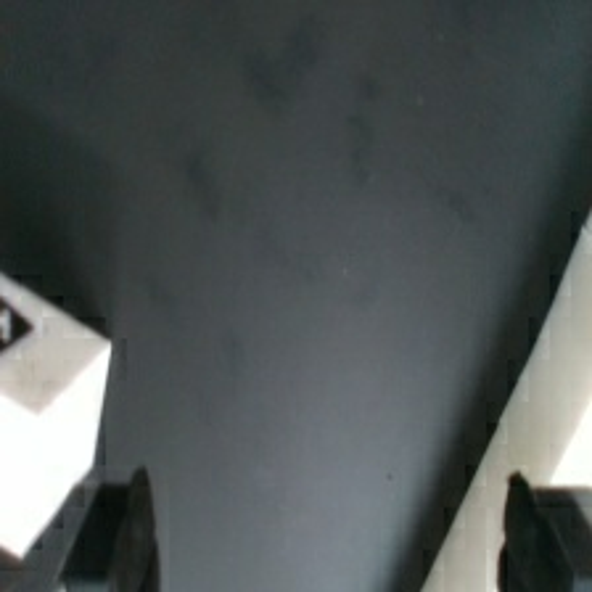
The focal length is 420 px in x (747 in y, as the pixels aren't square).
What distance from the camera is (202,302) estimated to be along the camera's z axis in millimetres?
160

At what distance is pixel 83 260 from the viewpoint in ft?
0.511

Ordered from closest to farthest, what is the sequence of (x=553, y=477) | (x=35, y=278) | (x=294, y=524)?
(x=553, y=477), (x=35, y=278), (x=294, y=524)

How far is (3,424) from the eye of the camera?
5.17 inches

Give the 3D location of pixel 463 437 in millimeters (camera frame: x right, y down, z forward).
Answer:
(67, 34, 172)

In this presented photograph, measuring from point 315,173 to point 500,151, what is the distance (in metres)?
0.064

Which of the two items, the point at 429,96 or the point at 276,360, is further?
the point at 276,360

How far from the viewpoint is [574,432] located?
0.134 meters

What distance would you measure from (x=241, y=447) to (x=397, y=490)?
2.65 inches

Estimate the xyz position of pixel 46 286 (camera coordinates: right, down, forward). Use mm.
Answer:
(-96, -1, 158)

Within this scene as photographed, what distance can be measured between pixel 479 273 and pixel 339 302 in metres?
0.052

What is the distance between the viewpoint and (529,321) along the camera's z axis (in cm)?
15.9

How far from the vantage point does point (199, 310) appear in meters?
0.161

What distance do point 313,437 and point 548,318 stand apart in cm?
9.2

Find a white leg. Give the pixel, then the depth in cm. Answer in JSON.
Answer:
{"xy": [40, 397], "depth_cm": 13.6}

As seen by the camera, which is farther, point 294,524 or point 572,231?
point 294,524

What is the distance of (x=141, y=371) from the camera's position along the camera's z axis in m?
0.167

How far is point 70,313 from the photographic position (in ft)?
0.528
